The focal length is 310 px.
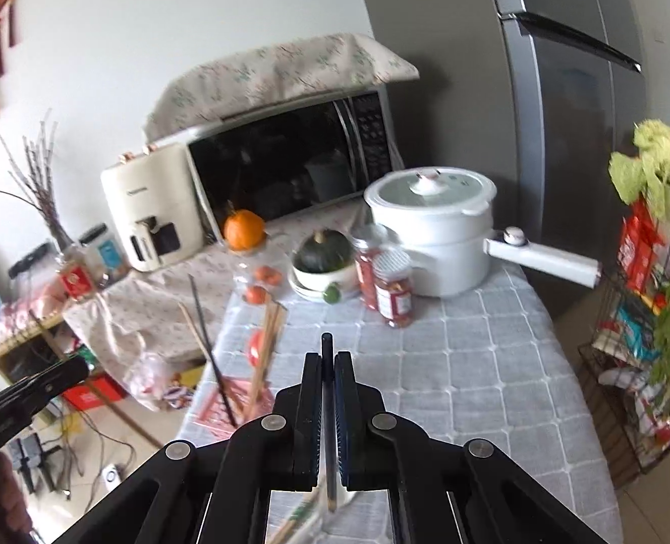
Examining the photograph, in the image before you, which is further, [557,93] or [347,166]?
[347,166]

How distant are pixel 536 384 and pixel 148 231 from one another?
780 mm

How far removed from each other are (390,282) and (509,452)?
294 millimetres

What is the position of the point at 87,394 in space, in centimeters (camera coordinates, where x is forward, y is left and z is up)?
(80.3, 90.9, -43.9)

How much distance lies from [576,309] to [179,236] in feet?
3.83

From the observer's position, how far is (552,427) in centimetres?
28.0

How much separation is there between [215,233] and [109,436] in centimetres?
81.3

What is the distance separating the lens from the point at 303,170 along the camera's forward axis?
669mm

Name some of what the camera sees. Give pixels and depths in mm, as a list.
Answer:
- pink utensil basket (231, 406): 349 mm
- air fryer (151, 220): 636 mm
- orange (243, 229): 559 mm
- white pot (434, 225): 450 mm
- green squash (322, 259): 576 mm
- microwave (287, 169): 656 mm

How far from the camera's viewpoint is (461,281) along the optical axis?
510mm

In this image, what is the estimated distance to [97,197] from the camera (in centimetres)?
77.1

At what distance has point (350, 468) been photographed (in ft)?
0.20

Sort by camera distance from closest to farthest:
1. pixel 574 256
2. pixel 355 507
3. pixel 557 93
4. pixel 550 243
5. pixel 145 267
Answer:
pixel 355 507 → pixel 574 256 → pixel 557 93 → pixel 550 243 → pixel 145 267

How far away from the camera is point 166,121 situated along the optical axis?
0.48 metres

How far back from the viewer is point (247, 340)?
0.55 meters

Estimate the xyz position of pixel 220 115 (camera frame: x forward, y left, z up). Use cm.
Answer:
(52.4, 22.2, 30.8)

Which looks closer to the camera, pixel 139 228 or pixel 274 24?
pixel 139 228

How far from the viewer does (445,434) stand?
328 millimetres
